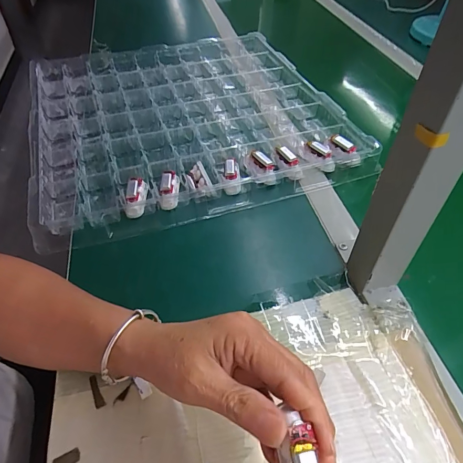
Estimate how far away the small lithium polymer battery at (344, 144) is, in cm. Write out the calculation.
Endpoints: (331, 137), (355, 151)
Physical size ≈ 4.1 cm
Size in pixels = √((355 - 331)² + (151 - 137)²) = 28 px
Focal length ≈ 360 px
Distance from the camera = focal length × physical size / size in pixels = 360 × 4.1 / 28 = 52.7 cm
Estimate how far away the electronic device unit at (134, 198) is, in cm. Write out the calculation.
Endpoints: (139, 177), (132, 219)
Physical size ≈ 5.2 cm
Size in pixels = √((139 - 132)² + (219 - 177)²) = 43 px
Distance from the camera = focal length × physical size / size in pixels = 360 × 5.2 / 43 = 43.5 cm
